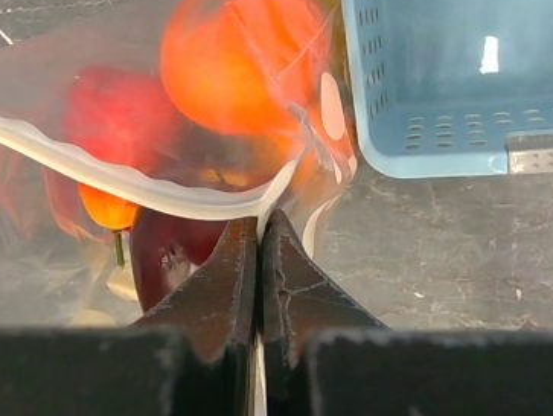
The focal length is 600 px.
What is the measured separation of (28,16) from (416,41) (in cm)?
26.1

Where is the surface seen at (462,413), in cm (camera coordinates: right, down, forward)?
(1.0, 1.1, 3.3)

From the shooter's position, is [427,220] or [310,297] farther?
[427,220]

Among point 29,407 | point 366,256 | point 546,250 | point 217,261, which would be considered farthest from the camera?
point 366,256

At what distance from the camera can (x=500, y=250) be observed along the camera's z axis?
36.3 centimetres

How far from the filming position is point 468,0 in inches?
12.47

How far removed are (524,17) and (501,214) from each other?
0.374ft

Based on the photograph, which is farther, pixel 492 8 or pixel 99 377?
pixel 492 8

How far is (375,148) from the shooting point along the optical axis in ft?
0.90

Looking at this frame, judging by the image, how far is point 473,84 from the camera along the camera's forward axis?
33.3cm

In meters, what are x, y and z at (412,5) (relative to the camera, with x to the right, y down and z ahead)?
(0.076, -0.114, 0.325)

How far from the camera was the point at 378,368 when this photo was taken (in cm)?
3.4

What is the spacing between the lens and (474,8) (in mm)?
318

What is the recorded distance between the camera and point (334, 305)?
0.290 ft

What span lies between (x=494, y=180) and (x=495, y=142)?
0.08m

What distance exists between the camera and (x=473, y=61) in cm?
32.8

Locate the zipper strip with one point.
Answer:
[86, 163]

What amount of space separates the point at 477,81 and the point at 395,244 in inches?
4.42
